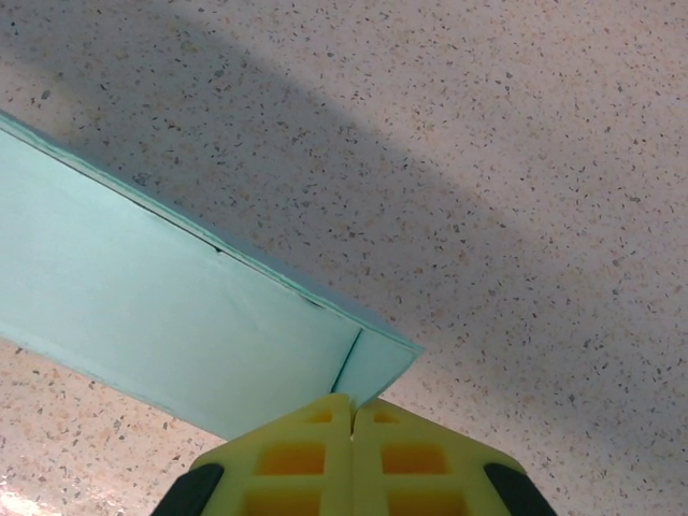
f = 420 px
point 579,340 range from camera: 23.5 cm
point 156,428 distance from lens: 19.2 cm
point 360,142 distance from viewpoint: 23.3 cm
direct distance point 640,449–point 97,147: 32.9 cm
